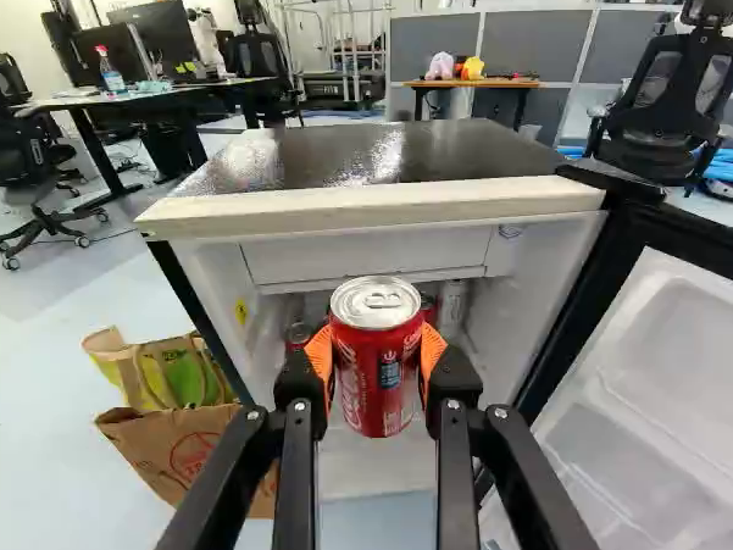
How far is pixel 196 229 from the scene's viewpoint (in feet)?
0.873

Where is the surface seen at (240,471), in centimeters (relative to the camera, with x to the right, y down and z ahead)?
(-4.6, 7.2, 10.3)

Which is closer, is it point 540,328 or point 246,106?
point 540,328

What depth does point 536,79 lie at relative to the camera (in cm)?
243.8

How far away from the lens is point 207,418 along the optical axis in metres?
0.614

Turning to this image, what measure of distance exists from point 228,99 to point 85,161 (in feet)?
6.965

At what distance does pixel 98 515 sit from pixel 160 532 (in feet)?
0.643

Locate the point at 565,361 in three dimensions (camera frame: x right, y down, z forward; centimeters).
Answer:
(25.4, 11.1, 36.0)

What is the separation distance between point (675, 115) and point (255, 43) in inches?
102.99

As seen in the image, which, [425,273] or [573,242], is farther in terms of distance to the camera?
[425,273]

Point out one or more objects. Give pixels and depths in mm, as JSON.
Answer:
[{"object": "red drink can", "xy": [376, 392], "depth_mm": 180}, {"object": "fridge", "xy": [375, 204], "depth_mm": 266}]

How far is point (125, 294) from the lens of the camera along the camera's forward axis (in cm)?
150.4

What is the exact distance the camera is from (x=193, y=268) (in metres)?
0.289

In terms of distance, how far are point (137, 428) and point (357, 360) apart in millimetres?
693

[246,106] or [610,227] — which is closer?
[610,227]

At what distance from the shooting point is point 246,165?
376 millimetres

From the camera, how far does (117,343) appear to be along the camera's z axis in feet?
2.755

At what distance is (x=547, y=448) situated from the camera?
34.6 cm
